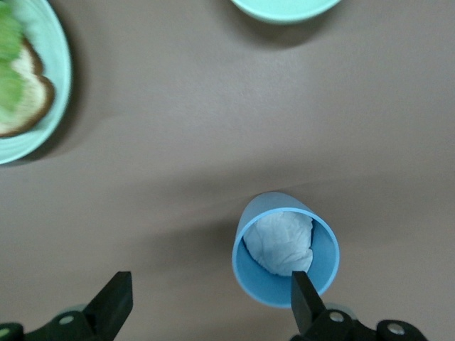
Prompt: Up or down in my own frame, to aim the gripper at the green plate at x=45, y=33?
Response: up

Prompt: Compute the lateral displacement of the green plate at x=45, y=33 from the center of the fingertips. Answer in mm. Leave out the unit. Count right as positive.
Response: -171

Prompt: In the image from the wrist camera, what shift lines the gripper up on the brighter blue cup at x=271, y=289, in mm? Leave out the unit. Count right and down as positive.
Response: 44, 39

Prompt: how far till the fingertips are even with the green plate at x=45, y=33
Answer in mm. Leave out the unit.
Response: 121

